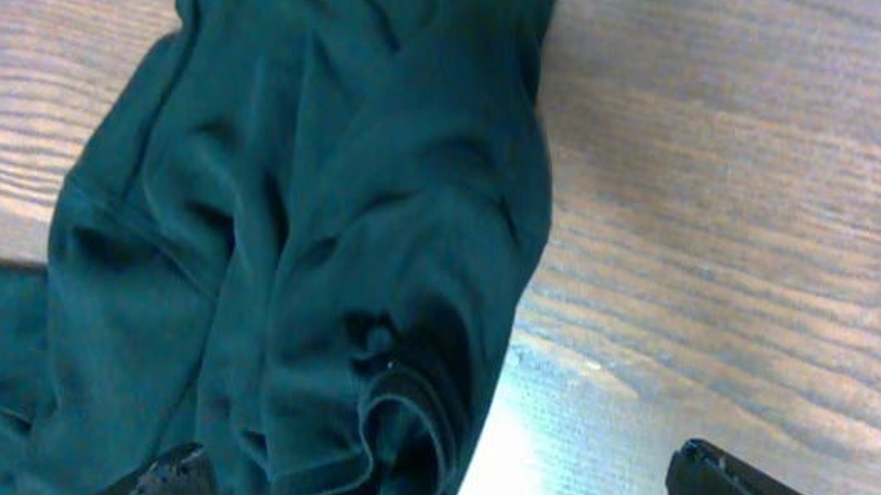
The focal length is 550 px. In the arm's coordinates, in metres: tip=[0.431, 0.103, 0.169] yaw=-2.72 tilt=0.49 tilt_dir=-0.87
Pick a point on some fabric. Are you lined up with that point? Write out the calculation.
Fabric: pixel (262, 316)
Where the gripper would land: (492, 354)
Offset right in the image ≈ -0.105 m
Offset up in the image ≈ 0.017 m
Image right, in the arm's axes = (cos(yaw), sin(yaw)) = (cos(-2.72), sin(-2.72)) = (-0.912, -0.409)
Image up, in the arm's axes = (-sin(yaw), cos(yaw)) = (0.409, -0.912)
Move = offset right · image right + offset up · image up = -0.105 · (-0.912, -0.409) + 0.017 · (0.409, -0.912) = (0.103, 0.027) m
Target = tip + move = (0.431, 0.103) + (0.103, 0.027) = (0.534, 0.130) m
Distance to move = √(0.103² + 0.027²) = 0.106 m
Lined up (within 0.02 m)? 0.106 ≥ 0.02, so no
